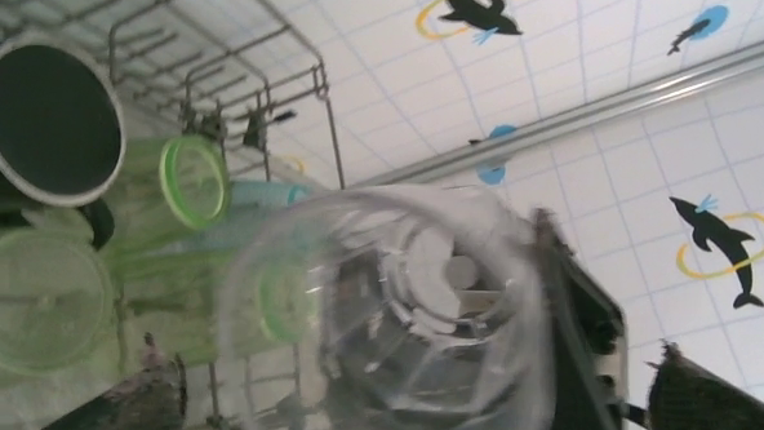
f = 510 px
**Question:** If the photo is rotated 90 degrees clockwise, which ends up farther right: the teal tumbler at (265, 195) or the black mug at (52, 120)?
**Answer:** The black mug

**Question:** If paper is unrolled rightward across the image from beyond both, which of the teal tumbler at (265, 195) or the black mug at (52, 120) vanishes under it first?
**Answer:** The black mug

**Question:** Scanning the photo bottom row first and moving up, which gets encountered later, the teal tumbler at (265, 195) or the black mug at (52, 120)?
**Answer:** The black mug

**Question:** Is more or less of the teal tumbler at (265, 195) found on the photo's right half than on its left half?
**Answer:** Less

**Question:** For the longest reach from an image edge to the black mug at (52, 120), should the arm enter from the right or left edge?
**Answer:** Right

